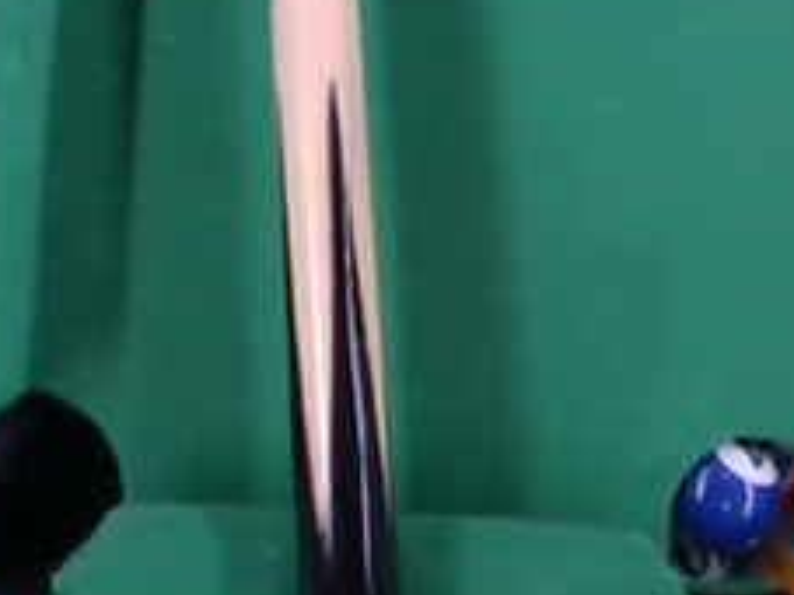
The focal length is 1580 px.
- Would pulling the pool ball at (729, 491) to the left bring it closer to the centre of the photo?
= yes
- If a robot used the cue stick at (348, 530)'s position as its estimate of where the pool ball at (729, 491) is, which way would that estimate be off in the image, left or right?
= left
